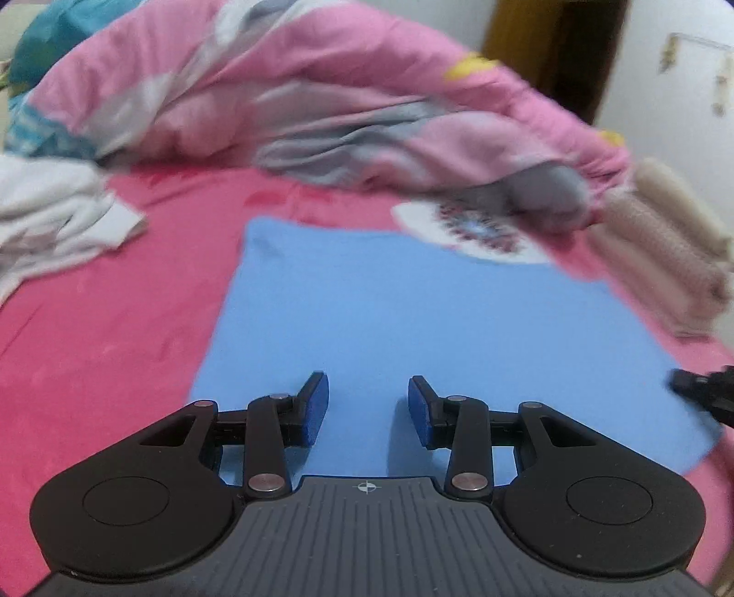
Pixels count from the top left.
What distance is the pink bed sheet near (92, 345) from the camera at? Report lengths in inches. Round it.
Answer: 5 in.
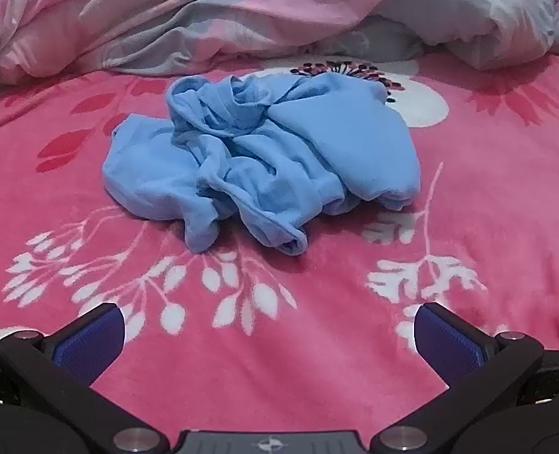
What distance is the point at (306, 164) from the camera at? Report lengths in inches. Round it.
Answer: 11 in.
